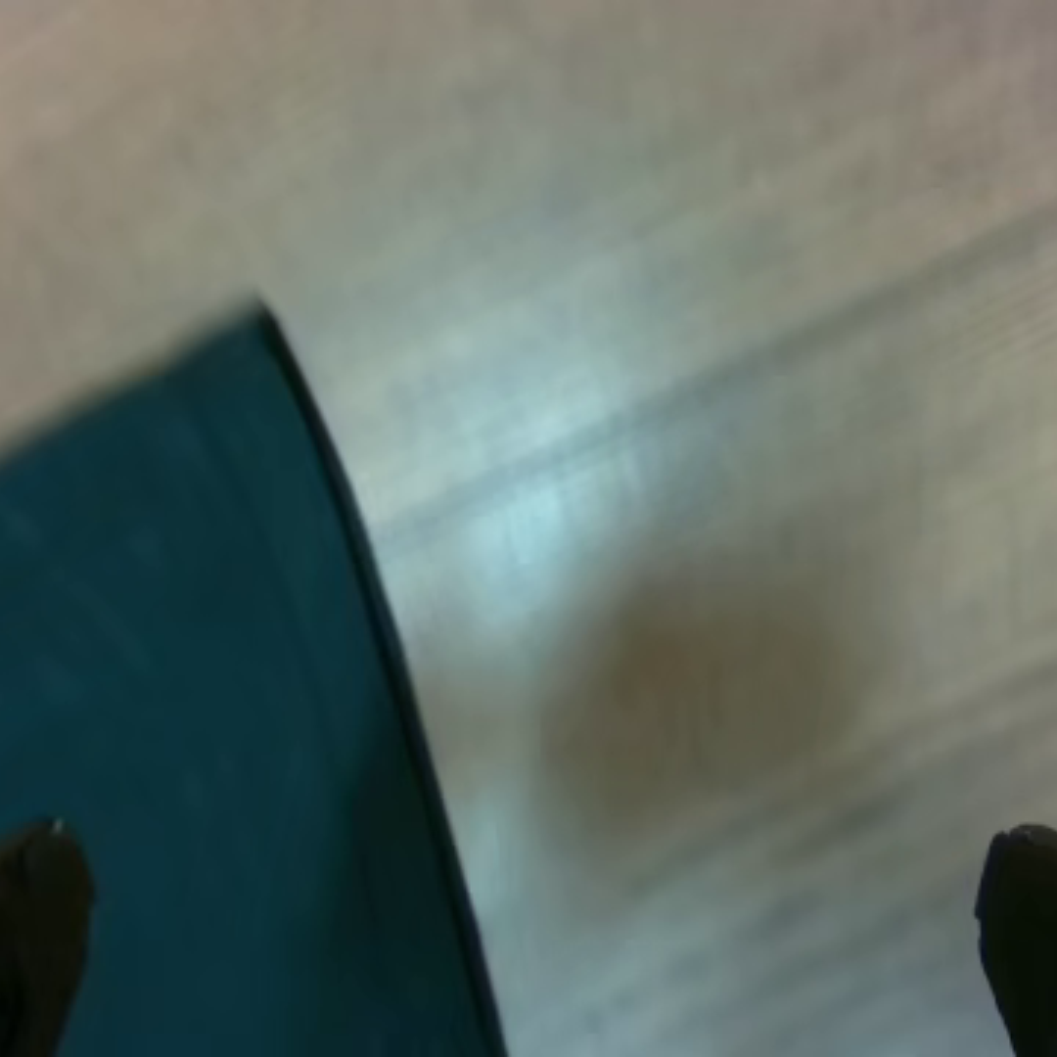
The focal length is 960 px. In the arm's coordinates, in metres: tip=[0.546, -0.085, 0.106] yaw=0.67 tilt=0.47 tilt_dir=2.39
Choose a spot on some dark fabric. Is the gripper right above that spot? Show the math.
Dark fabric: pixel (101, 656)
Spot straight below the gripper: (573, 707)
Offset right in the image ≈ -0.107 m
Offset up in the image ≈ 0.010 m
Image right, in the arm's axes = (cos(yaw), sin(yaw)) = (cos(0.67), sin(0.67)) = (0.784, 0.621)
Image up, in the arm's axes = (-sin(yaw), cos(yaw)) = (-0.621, 0.784)
Move = offset right × image right + offset up × image up = -0.107 × (0.784, 0.621) + 0.010 × (-0.621, 0.784) = (-0.090, -0.059) m
Goal = tip + move = (0.546, -0.085) + (-0.090, -0.059) = (0.456, -0.144) m
Length of the move = √((-0.090)² + (-0.059)²) = 0.108 m
Lined up (within 0.02 m)? 0.108 ≥ 0.02, so no
